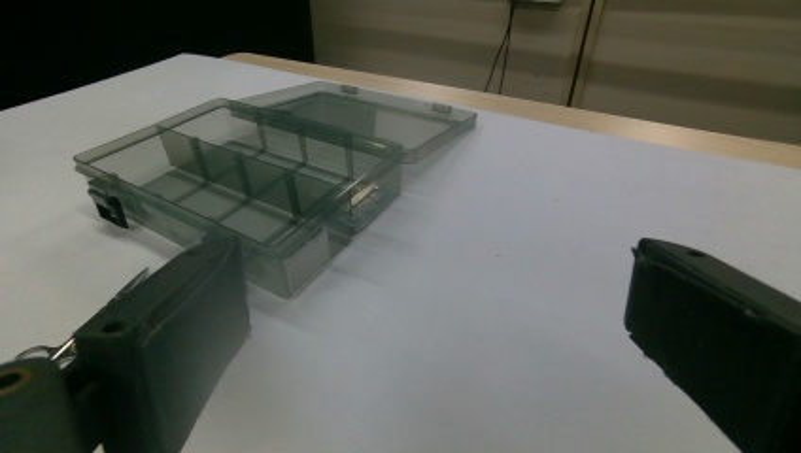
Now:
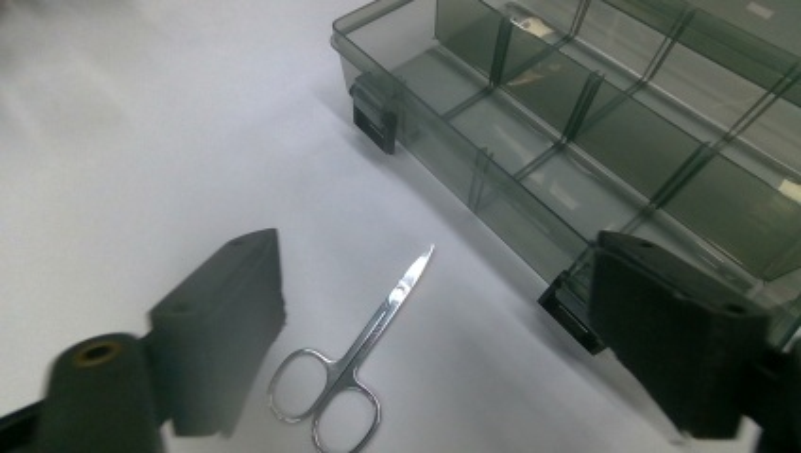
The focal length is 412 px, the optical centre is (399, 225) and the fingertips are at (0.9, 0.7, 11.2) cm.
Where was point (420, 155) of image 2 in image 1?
[151, 226]
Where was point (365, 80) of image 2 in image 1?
[95, 181]
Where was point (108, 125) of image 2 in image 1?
out of view
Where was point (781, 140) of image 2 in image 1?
[366, 171]
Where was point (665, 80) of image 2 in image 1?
[312, 158]
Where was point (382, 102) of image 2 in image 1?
[105, 191]
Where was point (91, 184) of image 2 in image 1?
out of view
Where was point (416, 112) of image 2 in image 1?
[138, 196]
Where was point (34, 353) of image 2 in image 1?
out of view
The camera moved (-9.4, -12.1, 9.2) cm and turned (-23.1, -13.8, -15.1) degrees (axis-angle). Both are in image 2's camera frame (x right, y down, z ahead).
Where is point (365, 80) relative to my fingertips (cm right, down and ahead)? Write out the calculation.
Same point in image 1: (95, 181)
Lens distortion: small
Corrected for the turn = (95, 181) rotated by (23.1, 13.8, 15.1) degrees = (235, -56)
Shift in y = -56 − 80 = -136 px
Pixels from centre = -56 − 225 = -281 px
Depth = (focal length × move down − pixels from centre × move ahead) / shift = (412 × (-12.1) − (-281) × 9.2) / (-136) = (-4985.2 − (-2585.2)) / (-136) = -2400 / (-136) = 17.6 cm
Right of the camera = (x − centre x) × depth / focal length = (365 − 399) × 17.6 / 412 = -1.5 cm
Down from the camera = (y − centre y) × depth / focal length = (80 − 225) × 17.6 / 412 = -6.2 cm
From the fingertips = (right, down, depth) − fingertips = (-1.5, -6.2, 17.6) − (0.9, 0.7, 11.2) = (-2.4, -6.9, 6.4) cm
Between the fingers? no
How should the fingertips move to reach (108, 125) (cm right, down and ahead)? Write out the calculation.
Same point in image 1: out of view, so can't triangulate
Depth ≈ 21.6 cm
Right of the camera ≈ -15.4 cm
Down from the camera ≈ -5.3 cm
From the fingertips = (right, down, depth) − fingertips = (-15.4, -5.3, 21.6) − (0.9, 0.7, 11.2) = (-16.3, -6.0, 10.4) cm
Between the fingers? no
